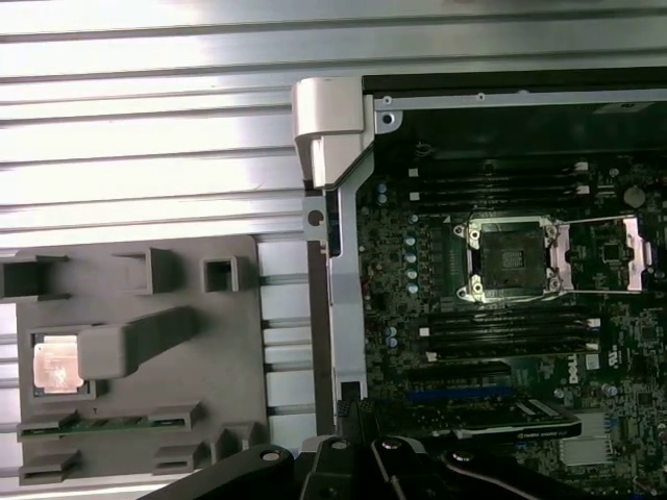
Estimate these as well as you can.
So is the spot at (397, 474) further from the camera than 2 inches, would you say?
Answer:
Yes.
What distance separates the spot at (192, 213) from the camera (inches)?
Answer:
15.0 inches.
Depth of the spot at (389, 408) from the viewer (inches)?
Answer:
13.6 inches.
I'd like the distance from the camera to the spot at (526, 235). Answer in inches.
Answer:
14.3 inches.
